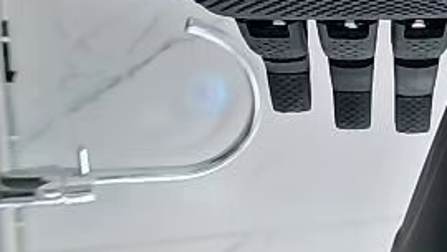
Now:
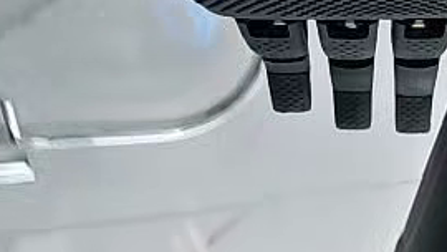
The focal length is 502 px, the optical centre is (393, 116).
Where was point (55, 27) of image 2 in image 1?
[111, 102]
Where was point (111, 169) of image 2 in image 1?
[144, 205]
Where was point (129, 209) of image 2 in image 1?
[156, 237]
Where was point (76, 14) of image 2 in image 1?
[126, 93]
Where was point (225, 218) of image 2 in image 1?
[229, 247]
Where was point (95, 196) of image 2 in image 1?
[131, 226]
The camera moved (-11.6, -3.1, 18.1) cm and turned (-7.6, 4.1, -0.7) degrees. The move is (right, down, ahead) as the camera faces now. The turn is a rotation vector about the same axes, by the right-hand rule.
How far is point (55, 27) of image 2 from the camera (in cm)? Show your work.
Match in image 1: (111, 102)
Lens distortion: small
Without the rotation = (111, 102) rotated by (7.6, -4.1, 0.7) degrees = (58, 29)
Disparity in x = 58 - 55 = 3 px, too small to triangulate
Depth by eye: about 50.0 cm
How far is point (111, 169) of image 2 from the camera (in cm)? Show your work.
Match in image 1: (144, 205)
Lens distortion: small
Without the rotation = (144, 205) rotated by (7.6, -4.1, 0.7) degrees = (101, 136)
Disparity in y = 136 - 169 = -33 px
Pixels from centre = 136 - 116 = 20 px
Depth = (focal length * move down - pixels from centre * move ahead) / disparity = (502 * (-3.1) - 20 * 18.1) / (-33) = (-1556.2 - 362) / (-33) = -1918.2 / (-33) = 58.1 cm
